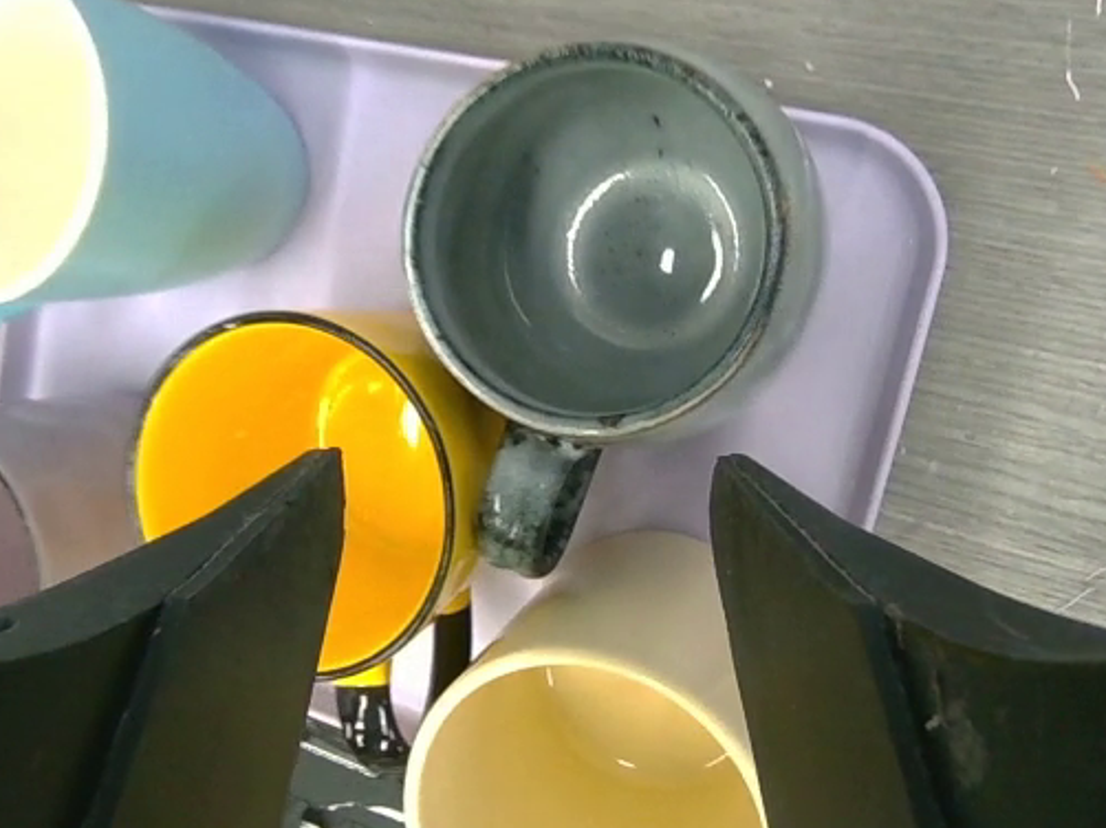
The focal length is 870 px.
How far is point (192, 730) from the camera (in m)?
0.086
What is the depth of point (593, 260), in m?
0.256
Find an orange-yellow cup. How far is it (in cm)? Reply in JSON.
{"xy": [267, 386], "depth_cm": 22.7}
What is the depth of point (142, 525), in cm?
21.6
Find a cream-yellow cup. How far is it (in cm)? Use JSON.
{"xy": [584, 760], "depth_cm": 24.3}
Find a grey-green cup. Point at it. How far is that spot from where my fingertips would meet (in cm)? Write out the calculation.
Where the fingertips would meet: at (524, 472), depth ≈ 14.9 cm
Grey-green cup: at (615, 221), depth ≈ 25.5 cm
Forward = object depth - fingertip depth = 25.5 - 14.9 = 10.6 cm
Right of the fingertips ≈ 2.5 cm
Down from the fingertips ≈ -6.1 cm
Total distance = sqrt(forward^2 + right^2 + down^2) = sqrt(10.6^2 + 2.5^2 + (-6.1)^2) = 12.5 cm
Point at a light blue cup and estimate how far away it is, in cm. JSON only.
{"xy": [51, 144], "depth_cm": 23.5}
